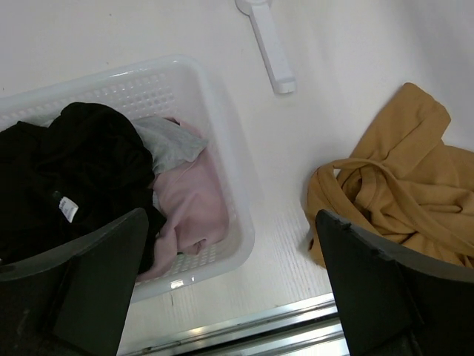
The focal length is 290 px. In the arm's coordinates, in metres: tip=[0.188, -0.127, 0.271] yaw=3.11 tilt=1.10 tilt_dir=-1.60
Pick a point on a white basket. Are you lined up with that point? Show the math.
White basket: pixel (168, 87)
Going straight down, the gripper lands at: (236, 233)
Gap right in the picture ≈ -0.091 m
Gap up in the picture ≈ 0.188 m
Picture right, in the arm's axes = (cos(yaw), sin(yaw)) = (cos(3.11), sin(3.11)) = (-1.000, 0.032)
Picture up, in the arm's axes = (-sin(yaw), cos(yaw)) = (-0.032, -1.000)
Move = gap right · picture right + gap up · picture up = -0.091 · (-1.000, 0.032) + 0.188 · (-0.032, -1.000) = (0.085, -0.191) m
New position = tip + move = (0.188, -0.127) + (0.085, -0.191) = (0.273, -0.318) m
Length of the move = √(0.085² + (-0.191)²) = 0.209 m
Lined up (within 0.02 m)? 0.209 ≥ 0.02, so no
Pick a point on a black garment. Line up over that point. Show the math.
Black garment: pixel (89, 159)
Going straight down, the gripper lands at: (236, 233)
Gap right in the picture ≈ -0.151 m
Gap up in the picture ≈ 0.072 m
Picture right, in the arm's axes = (cos(yaw), sin(yaw)) = (cos(3.11), sin(3.11)) = (-1.000, 0.032)
Picture up, in the arm's axes = (-sin(yaw), cos(yaw)) = (-0.032, -1.000)
Move = gap right · picture right + gap up · picture up = -0.151 · (-1.000, 0.032) + 0.072 · (-0.032, -1.000) = (0.149, -0.077) m
New position = tip + move = (0.188, -0.127) + (0.149, -0.077) = (0.337, -0.204) m
Length of the move = √(0.149² + (-0.077)²) = 0.168 m
Lined up to begin with (within 0.02 m)? 0.168 ≥ 0.02, so no
